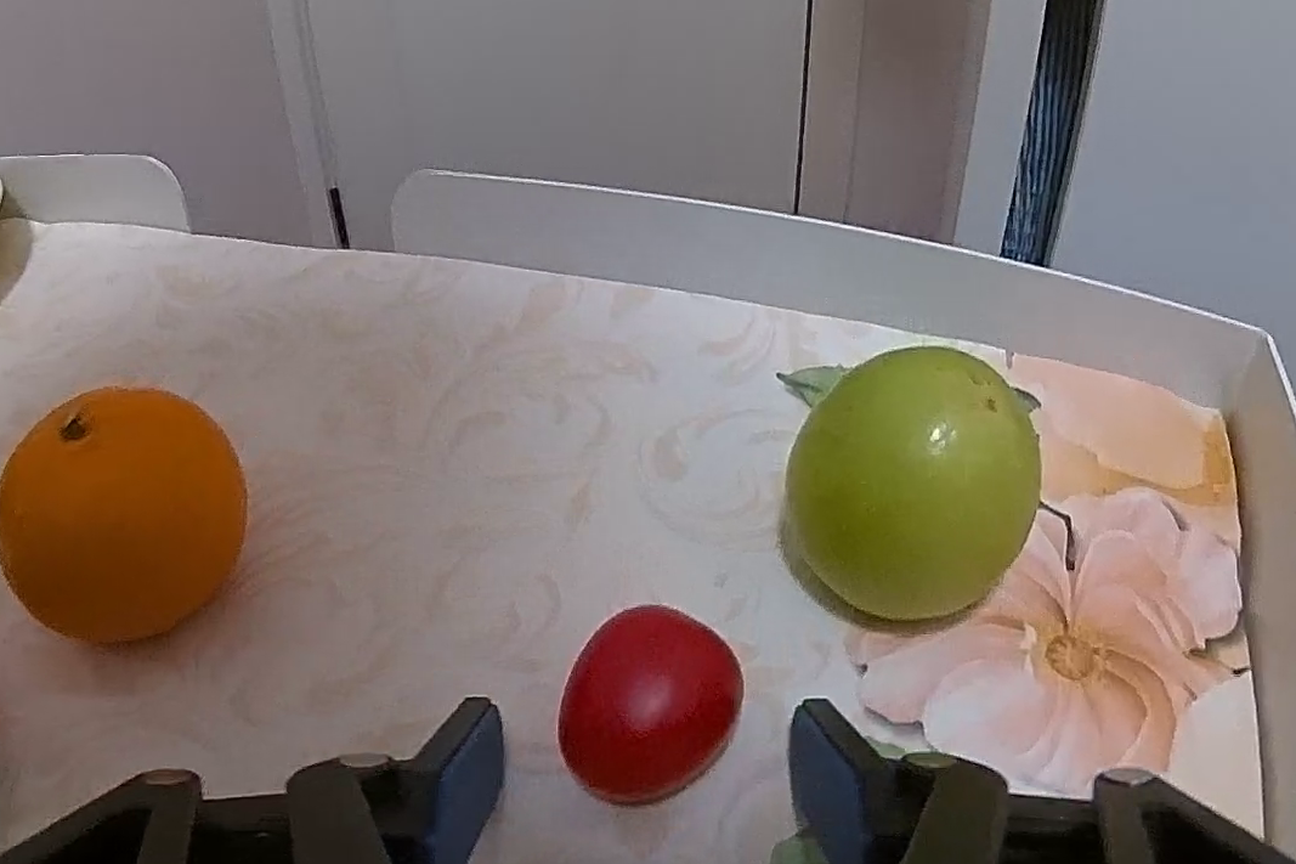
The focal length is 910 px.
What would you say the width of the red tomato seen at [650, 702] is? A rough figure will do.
about 3 centimeters
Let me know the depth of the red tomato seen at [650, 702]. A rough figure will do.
about 15 centimeters
